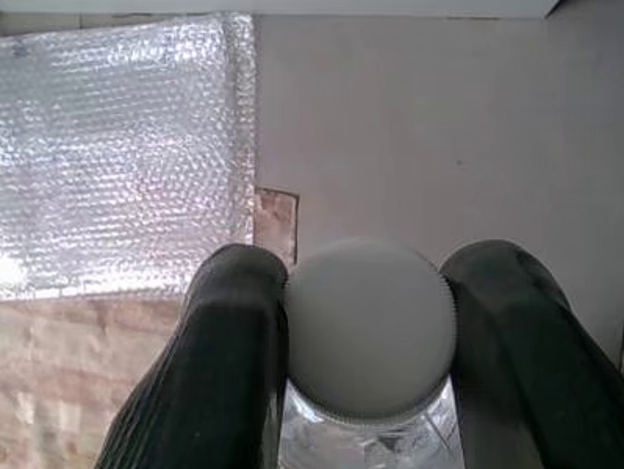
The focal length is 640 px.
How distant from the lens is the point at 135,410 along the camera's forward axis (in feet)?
0.215

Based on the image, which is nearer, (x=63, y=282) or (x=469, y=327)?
(x=469, y=327)

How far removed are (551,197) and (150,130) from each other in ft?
1.360

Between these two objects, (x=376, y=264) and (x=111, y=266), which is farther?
(x=111, y=266)

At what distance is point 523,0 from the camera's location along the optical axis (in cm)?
56.6

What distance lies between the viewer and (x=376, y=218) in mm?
650

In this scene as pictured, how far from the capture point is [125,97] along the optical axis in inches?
26.26

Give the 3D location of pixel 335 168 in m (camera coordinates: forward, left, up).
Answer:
(0.651, -0.025, 0.068)

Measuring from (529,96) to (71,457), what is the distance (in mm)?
640

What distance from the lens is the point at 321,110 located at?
648 millimetres

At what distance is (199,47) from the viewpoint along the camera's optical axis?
653 mm

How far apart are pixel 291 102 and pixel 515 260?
0.582 metres

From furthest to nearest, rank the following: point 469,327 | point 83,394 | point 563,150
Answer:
point 83,394 → point 563,150 → point 469,327

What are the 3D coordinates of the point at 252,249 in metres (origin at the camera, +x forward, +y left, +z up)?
(0.100, 0.009, -0.002)

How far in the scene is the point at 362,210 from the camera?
651 millimetres

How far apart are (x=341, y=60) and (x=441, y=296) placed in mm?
584

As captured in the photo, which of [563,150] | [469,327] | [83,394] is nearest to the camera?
[469,327]

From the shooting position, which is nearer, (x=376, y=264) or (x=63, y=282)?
(x=376, y=264)

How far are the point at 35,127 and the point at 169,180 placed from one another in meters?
0.160

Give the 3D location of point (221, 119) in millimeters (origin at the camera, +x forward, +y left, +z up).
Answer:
(657, 93, 118)

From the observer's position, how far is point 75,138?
679mm

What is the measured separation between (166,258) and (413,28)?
0.348 metres

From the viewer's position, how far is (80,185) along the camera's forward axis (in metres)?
0.683
